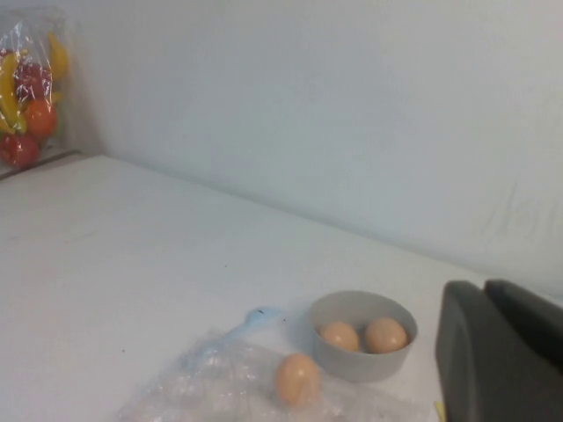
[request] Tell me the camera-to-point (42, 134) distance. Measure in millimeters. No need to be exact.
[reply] The camera is 1208 mm from point (42, 134).
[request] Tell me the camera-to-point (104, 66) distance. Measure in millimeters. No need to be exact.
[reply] The camera is 1129 mm from point (104, 66).
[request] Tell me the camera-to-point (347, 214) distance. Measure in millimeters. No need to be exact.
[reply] The camera is 920 mm from point (347, 214).
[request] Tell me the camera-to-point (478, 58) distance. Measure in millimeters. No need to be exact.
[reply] The camera is 693 mm from point (478, 58).
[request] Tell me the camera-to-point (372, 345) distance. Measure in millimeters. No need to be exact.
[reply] The camera is 565 mm from point (372, 345).
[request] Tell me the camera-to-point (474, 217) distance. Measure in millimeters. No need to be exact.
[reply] The camera is 784 mm from point (474, 217).
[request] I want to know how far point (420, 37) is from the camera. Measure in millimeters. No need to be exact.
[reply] It's 724 mm away.
